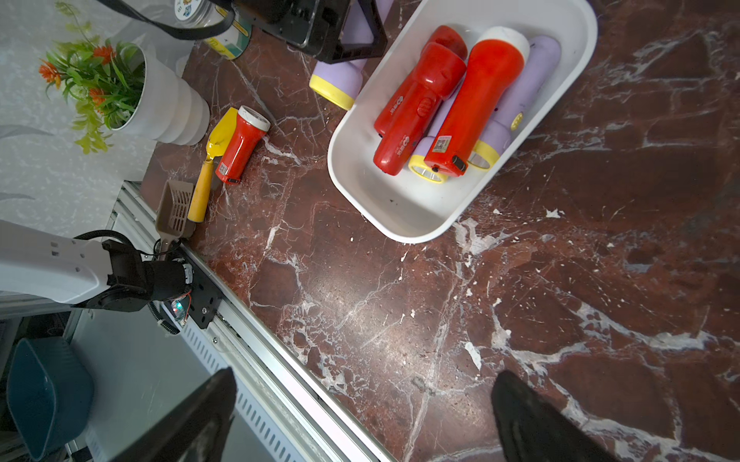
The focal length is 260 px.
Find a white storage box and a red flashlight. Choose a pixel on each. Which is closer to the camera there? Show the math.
White storage box: at (412, 207), depth ≈ 32.0 cm
Red flashlight: at (253, 126), depth ≈ 39.7 cm
Comparison: 32.0 < 39.7
Closer: white storage box
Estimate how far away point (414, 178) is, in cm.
32.2
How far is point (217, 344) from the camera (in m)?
0.435
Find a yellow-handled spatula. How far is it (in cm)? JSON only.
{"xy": [222, 132], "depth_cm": 44.6}
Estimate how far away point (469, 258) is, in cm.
29.1
